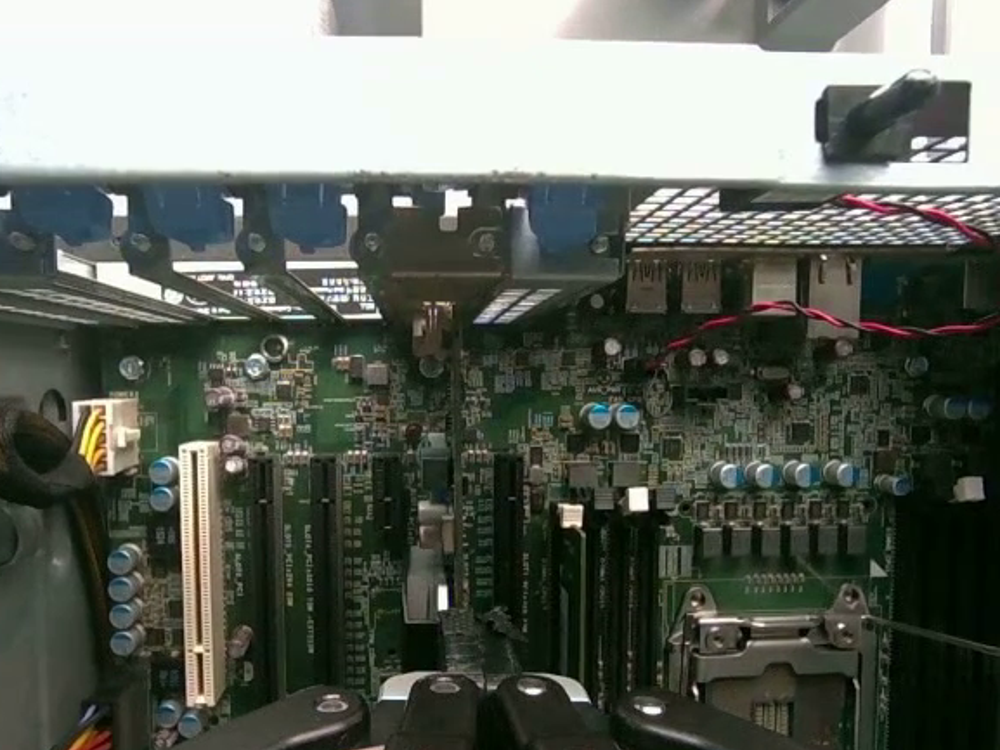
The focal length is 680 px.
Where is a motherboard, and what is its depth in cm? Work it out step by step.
Pixel: (655, 497)
Edge pixels: (107, 499), (896, 519)
Size in the image = sqrt((896 - 107)^2 + (519 - 499)^2) = 789 px
True size: about 27.5 cm
Distance from the camera = focal length * true size / size in the image = 680 * 27.5 / 789 = 23.7 cm
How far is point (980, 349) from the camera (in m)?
0.24
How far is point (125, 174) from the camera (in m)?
0.08
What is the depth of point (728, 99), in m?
0.08
